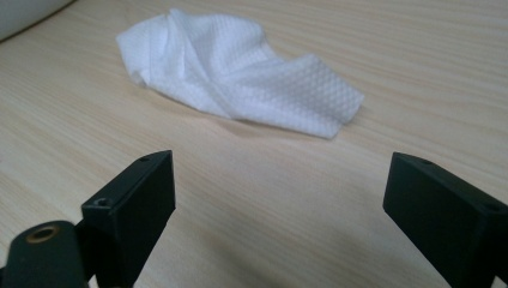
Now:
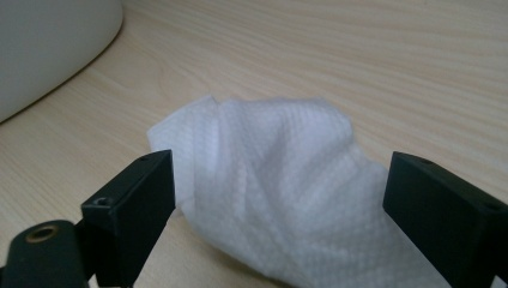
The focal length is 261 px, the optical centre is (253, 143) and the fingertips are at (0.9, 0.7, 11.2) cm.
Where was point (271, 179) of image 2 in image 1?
[203, 52]
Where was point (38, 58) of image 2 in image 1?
out of view
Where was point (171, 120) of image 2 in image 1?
[134, 29]
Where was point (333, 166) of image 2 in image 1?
[250, 53]
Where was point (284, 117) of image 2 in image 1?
[214, 21]
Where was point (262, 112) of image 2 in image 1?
[199, 18]
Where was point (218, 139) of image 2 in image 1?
[167, 34]
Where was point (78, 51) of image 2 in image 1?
out of view
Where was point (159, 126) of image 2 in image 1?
[125, 34]
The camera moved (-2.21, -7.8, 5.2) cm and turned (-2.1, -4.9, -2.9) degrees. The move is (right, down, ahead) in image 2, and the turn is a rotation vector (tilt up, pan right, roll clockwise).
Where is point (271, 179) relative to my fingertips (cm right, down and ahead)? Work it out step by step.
Same point in image 1: (203, 52)
Lens distortion: small
Without the rotation = (203, 52) rotated by (2.1, 4.9, 2.9) degrees = (230, 40)
Shift in y = 40 − 179 = -139 px
Pixels from centre = 40 − 143 = -103 px
Depth = (focal length × move down − pixels from centre × move ahead) / shift = (261 × (-7.8) − (-103) × 5.2) / (-139) = (-2035.8 − (-535.6)) / (-139) = -1500.2 / (-139) = 10.8 cm
Right of the camera = (x − centre x) × depth / focal length = (271 − 253) × 10.8 / 261 = 0.7 cm
Down from the camera = (y − centre y) × depth / focal length = (179 − 143) × 10.8 / 261 = 1.5 cm
Offset = (right, down, depth) − fingertips = (0.7, 1.5, 10.8) − (0.9, 0.7, 11.2) = (-0.2, 0.8, -0.4) cm
Is that point where the fingertips would close? yes
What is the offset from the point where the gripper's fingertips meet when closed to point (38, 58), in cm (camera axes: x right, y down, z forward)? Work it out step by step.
Same point in image 1: out of view, so can't triangulate
Estimated depth ≈ 14.9 cm
Right of the camera = (x − centre x) × depth / focal length = (38 − 253) × 14.9 / 261 = -12.3 cm
Down from the camera = (y − centre y) × depth / focal length = (58 − 143) × 14.9 / 261 = -4.9 cm
Offset = (right, down, depth) − fingertips = (-12.3, -4.9, 14.9) − (0.9, 0.7, 11.2) = (-13.2, -5.6, 3.7) cm
Is that point where the fingertips would close? no
